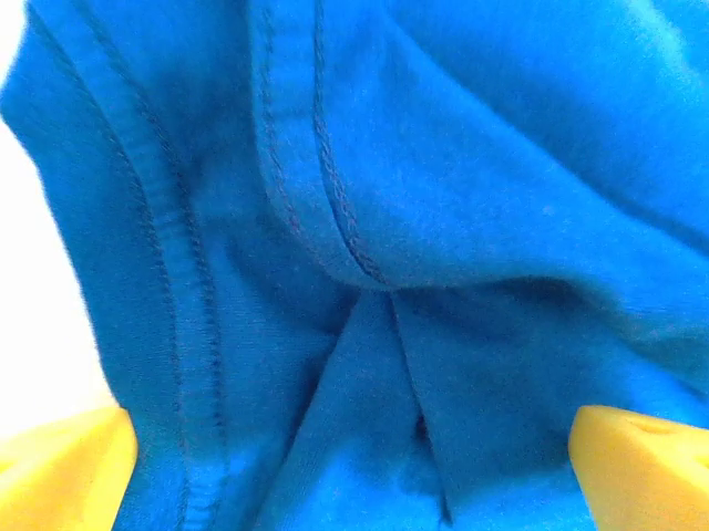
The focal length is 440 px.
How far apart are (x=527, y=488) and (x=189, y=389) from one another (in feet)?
0.250

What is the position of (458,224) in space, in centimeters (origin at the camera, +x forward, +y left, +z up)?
(7.7, -1.9, 0.8)

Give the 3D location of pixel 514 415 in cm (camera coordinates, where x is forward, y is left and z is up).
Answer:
(9.5, -3.7, -3.3)

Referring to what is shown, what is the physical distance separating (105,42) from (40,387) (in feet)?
0.235

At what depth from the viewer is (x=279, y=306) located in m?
0.093

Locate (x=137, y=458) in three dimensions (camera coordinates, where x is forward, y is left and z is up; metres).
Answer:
(0.096, 0.047, -0.043)

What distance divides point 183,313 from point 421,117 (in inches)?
2.33

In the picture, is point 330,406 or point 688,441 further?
point 330,406

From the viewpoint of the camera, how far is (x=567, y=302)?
0.297ft

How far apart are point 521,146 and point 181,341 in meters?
0.075

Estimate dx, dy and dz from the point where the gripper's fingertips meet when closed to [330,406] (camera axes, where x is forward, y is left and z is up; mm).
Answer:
(2, 5, 5)

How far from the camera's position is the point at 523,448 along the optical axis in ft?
0.313

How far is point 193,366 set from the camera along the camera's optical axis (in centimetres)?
8.8

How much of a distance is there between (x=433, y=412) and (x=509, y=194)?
1.93 inches

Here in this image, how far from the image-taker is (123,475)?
0.090 metres

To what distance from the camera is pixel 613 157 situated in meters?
0.078

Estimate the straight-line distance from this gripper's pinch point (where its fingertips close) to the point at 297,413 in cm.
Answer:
1.4

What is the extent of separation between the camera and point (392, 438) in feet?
0.316

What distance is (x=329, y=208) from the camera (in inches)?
3.06

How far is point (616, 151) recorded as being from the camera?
77 mm

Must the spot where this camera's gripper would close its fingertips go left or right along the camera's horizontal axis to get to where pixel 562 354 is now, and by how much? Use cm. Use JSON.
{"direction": "right", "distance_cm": 4.5}
